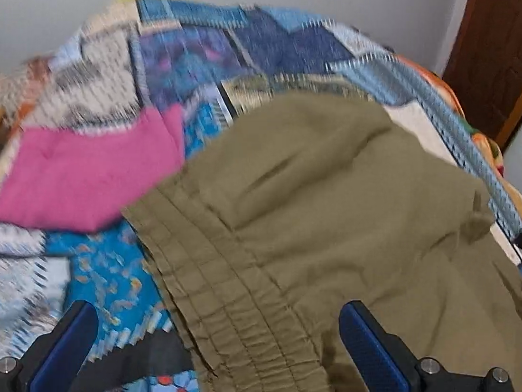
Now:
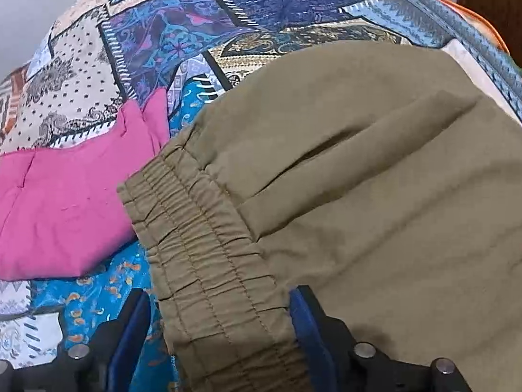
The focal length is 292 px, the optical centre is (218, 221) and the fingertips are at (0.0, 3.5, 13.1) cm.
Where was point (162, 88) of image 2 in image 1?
[179, 105]
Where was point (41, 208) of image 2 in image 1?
[64, 177]
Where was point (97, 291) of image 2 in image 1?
[105, 245]
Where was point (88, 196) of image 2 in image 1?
[108, 174]
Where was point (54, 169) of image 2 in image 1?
[78, 149]
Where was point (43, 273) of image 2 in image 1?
[60, 225]
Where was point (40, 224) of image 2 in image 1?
[61, 188]
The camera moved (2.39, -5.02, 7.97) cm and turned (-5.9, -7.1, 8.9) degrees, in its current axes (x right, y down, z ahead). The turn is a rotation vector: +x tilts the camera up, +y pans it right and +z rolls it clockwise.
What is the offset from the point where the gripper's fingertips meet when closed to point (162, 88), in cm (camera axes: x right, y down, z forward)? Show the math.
Same point in image 1: (179, 105)
Lens distortion: large, but it has little effect on this depth
With the camera's turn undone = (179, 105) rotated by (5.9, 7.1, -8.9) degrees = (194, 75)
Parallax in x = 194 - 162 = 32 px
Pixels from centre = 194 - 218 = -24 px
Depth = (focal length * move right - pixels from centre * move ahead) / parallax = (292 * 2.39 - (-24) * 7.97) / 32 = (697.88 - (-191.28)) / 32 = 889.16 / 32 = 27.8 cm
Right of the camera: about -5.8 cm
Down from the camera: about -13.8 cm
From the fingertips = (right, down, depth) - fingertips = (-5.8, -13.8, 27.8) - (0.0, 3.5, 13.1) = (-5.8, -17.3, 14.7) cm
Between the fingers? no
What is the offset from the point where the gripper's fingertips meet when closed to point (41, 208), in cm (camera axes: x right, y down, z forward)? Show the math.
Same point in image 1: (64, 177)
Lens distortion: too large to triangulate
Depth by eye: about 26.2 cm
Right of the camera: about -18.2 cm
Down from the camera: about -1.4 cm
From the fingertips = (right, down, depth) - fingertips = (-18.2, -1.4, 26.2) - (0.0, 3.5, 13.1) = (-18.2, -4.9, 13.1) cm
Between the fingers? no
